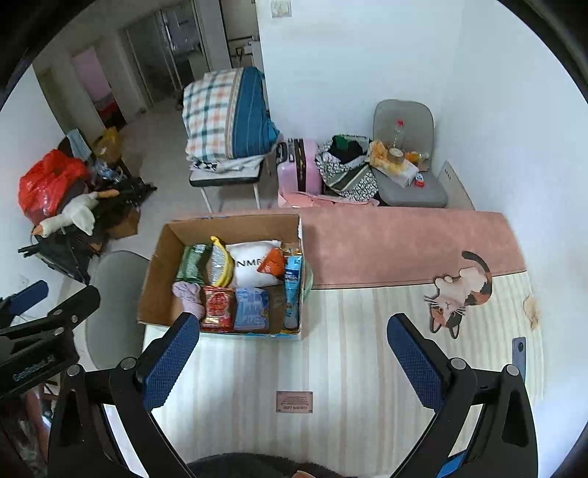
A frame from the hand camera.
Query: For pixel x=157, y=149 and pixel x=119, y=169, how much farther from the camera is the first (m)?
Result: Approx. 0.62 m.
Query: I'm trying to tell which is farther from the camera, pixel x=228, y=128 or pixel x=403, y=418.
Result: Pixel x=228, y=128.
Query: Could you estimate how far pixel x=152, y=157 is from the camera (m)?
Result: Approx. 2.14 m.
